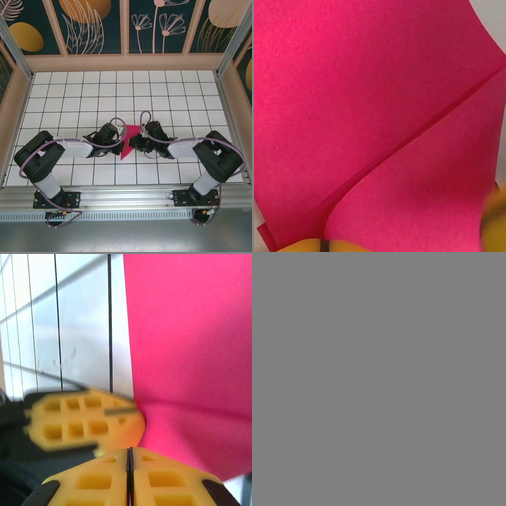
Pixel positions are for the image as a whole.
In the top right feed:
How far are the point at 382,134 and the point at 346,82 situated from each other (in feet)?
0.06

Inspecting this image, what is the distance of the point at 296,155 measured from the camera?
9.5 centimetres

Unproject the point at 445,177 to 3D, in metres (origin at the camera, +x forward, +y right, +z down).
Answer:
(0.115, 0.020, 0.016)

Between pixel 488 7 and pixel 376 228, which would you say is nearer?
pixel 376 228

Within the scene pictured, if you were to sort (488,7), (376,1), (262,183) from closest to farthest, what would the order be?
1. (262,183)
2. (376,1)
3. (488,7)

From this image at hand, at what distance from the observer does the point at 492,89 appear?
12.9 centimetres

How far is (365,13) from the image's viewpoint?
0.363 feet

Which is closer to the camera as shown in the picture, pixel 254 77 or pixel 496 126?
pixel 254 77

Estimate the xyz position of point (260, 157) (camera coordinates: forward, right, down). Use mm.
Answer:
(90, -31, 8)

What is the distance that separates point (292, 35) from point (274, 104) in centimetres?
2.1

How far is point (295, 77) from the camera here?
0.320 feet

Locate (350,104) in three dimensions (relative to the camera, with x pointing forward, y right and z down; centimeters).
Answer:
(10.4, -0.9, -0.6)

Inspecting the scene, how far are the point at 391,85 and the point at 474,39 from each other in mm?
38

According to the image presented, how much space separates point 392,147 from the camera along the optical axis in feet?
0.36

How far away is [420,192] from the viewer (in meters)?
0.11

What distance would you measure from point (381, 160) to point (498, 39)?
6.6cm

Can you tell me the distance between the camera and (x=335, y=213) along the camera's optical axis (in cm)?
9.6

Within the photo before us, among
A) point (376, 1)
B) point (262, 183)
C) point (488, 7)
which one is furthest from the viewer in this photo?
point (488, 7)

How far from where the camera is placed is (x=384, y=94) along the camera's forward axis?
0.11 m

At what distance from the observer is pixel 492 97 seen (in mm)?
129

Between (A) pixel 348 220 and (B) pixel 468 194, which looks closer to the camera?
(A) pixel 348 220

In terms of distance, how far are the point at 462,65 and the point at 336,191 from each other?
61mm

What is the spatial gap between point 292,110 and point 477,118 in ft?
0.20
